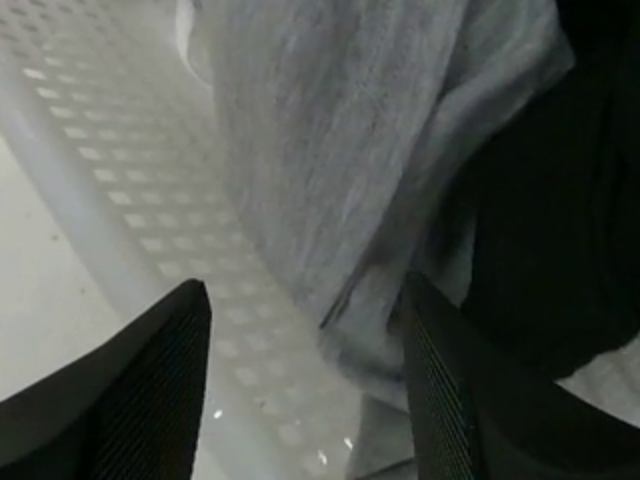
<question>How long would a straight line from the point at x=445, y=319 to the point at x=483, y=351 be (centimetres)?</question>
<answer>1.4</answer>
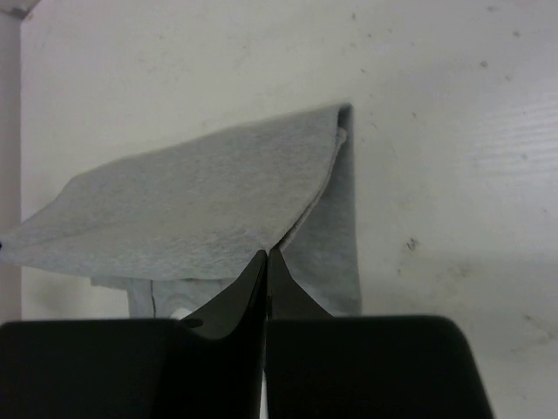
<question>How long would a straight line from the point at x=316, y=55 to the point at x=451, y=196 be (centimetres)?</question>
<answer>14.0</answer>
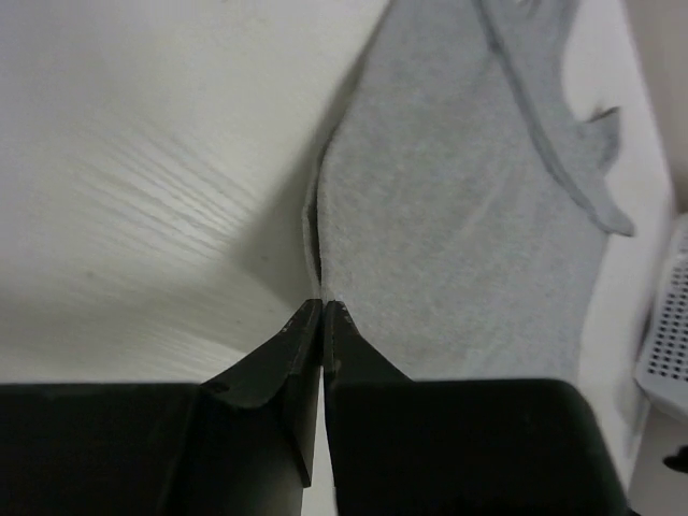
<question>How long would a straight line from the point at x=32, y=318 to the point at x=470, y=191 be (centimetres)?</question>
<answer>24.2</answer>
